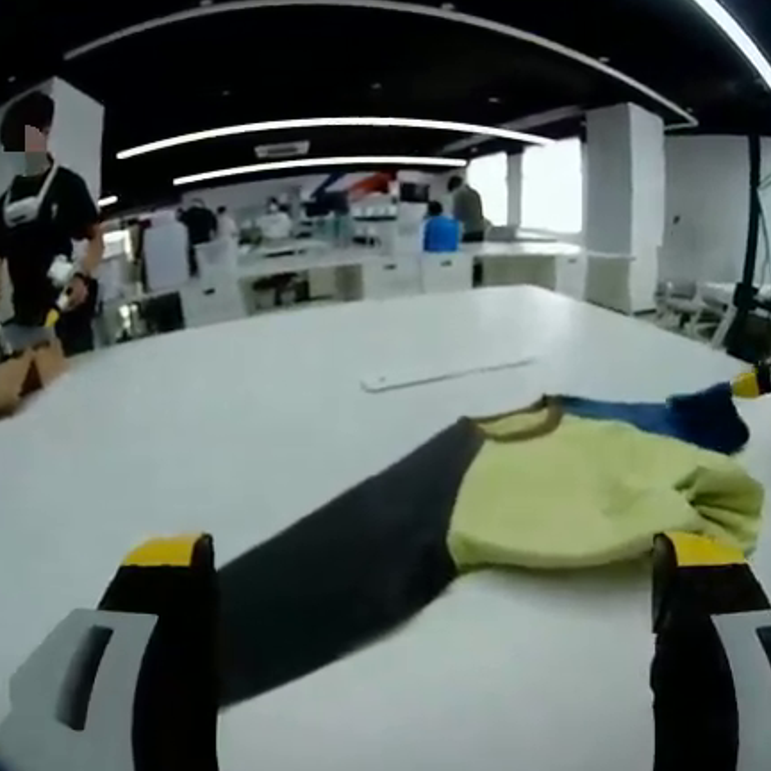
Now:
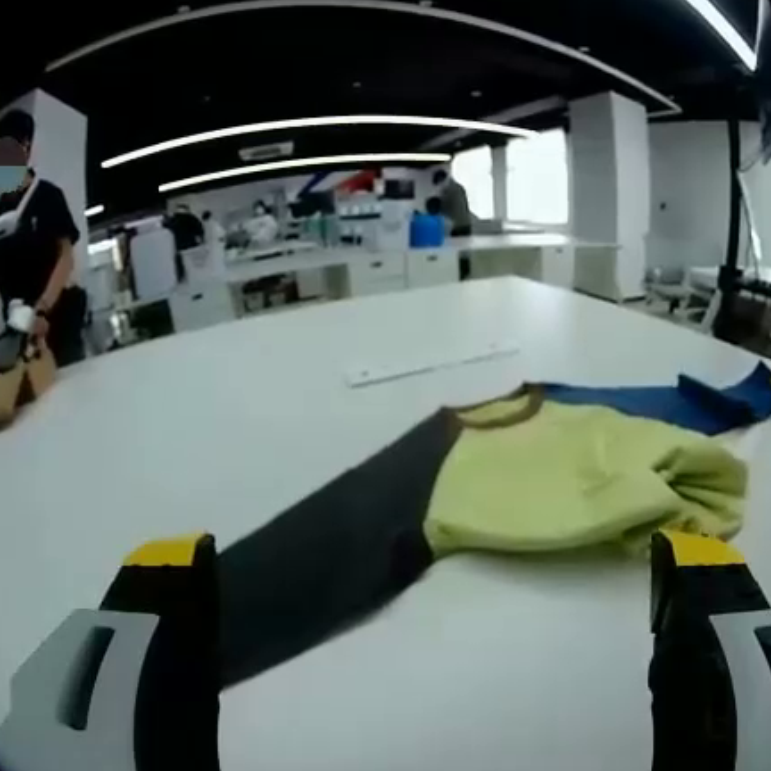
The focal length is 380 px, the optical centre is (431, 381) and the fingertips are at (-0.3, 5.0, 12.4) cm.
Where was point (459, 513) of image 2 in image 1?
[483, 526]
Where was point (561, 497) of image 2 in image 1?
[584, 514]
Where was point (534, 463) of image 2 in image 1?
[556, 477]
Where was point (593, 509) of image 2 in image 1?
[616, 527]
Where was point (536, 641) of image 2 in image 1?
[558, 658]
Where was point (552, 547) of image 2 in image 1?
[575, 564]
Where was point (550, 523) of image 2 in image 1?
[574, 541]
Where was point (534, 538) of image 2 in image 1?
[558, 555]
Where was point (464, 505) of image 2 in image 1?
[488, 519]
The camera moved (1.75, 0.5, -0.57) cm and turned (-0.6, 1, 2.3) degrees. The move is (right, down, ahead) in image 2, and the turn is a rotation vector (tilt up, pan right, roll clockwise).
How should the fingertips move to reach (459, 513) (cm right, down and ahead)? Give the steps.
Match in image 1: (483, 526)
Lens distortion: too large to triangulate
Estimated depth: about 27.4 cm
Right of the camera: about 2.1 cm
Down from the camera: about 9.9 cm
Offset = (right, down, depth) - fingertips = (2.1, 9.9, 27.4) - (-0.3, 5.0, 12.4) = (2.4, 4.9, 15.0) cm
Between the fingers? no
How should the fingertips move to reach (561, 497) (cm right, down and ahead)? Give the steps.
Match in image 1: (584, 514)
Lens distortion: too large to triangulate
Estimated depth: about 28.0 cm
Right of the camera: about 10.3 cm
Down from the camera: about 9.2 cm
Offset = (right, down, depth) - fingertips = (10.3, 9.2, 28.0) - (-0.3, 5.0, 12.4) = (10.6, 4.2, 15.6) cm
Between the fingers? no
